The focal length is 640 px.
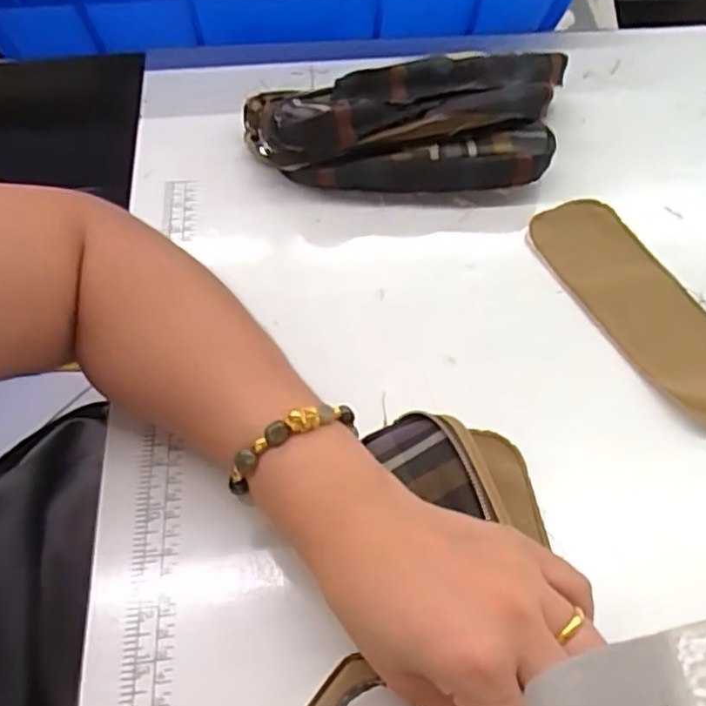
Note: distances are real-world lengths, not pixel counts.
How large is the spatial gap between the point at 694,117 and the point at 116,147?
1.722ft

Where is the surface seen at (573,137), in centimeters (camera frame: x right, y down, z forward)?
(17.0, -16.4, 50.5)

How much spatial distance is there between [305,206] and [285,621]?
0.929ft

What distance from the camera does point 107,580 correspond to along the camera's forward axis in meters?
0.315

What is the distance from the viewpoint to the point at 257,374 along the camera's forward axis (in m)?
0.316

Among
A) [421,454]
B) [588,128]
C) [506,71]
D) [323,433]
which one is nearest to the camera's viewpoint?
[323,433]

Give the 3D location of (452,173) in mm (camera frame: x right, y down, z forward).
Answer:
(69, -123, 457)

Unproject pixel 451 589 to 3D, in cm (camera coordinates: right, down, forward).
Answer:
(3.8, 9.2, 24.3)

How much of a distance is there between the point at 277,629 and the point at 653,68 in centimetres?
54.0

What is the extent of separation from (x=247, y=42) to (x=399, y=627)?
1.671 ft

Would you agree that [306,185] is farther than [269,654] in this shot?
Yes

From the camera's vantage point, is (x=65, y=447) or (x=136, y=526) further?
(x=65, y=447)

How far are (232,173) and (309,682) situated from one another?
1.147ft

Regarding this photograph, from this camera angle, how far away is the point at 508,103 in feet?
1.492

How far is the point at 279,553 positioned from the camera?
0.318 m

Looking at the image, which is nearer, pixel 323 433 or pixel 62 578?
pixel 323 433

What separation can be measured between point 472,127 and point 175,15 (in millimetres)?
276

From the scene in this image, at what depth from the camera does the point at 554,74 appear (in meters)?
0.489

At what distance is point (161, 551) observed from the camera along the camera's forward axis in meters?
0.324

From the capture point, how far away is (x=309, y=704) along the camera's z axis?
0.932 feet

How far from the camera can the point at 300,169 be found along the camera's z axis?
459 millimetres

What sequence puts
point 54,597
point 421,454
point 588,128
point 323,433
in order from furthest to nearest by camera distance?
1. point 588,128
2. point 54,597
3. point 421,454
4. point 323,433

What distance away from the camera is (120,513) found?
33.7cm
